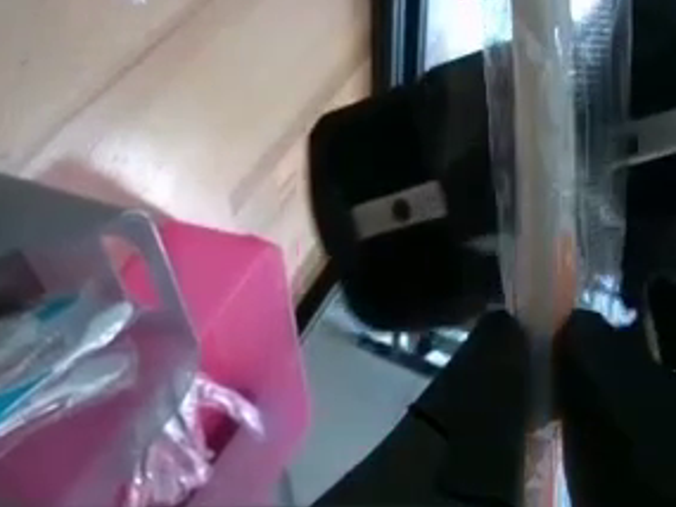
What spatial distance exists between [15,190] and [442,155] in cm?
18.2

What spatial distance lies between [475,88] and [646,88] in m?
0.040

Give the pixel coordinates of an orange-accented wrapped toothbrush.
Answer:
(544, 84)

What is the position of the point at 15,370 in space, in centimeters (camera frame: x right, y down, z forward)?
(-12.8, 4.7, 34.5)

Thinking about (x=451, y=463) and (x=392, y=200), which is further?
(x=392, y=200)

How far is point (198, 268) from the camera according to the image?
457mm

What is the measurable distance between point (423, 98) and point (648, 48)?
2.22 inches

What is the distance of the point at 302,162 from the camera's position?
617 millimetres

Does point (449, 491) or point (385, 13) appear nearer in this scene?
point (449, 491)

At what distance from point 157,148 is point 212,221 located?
0.308 ft

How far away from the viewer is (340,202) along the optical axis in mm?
209

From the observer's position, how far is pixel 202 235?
470 millimetres

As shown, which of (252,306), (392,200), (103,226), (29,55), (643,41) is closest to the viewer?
(643,41)

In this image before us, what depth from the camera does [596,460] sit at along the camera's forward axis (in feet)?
0.250

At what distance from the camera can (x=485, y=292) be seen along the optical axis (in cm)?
19.9

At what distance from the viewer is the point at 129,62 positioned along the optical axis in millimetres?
392

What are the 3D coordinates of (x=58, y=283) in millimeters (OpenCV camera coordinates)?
(-120, 12, 370)

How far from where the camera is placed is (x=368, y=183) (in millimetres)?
207
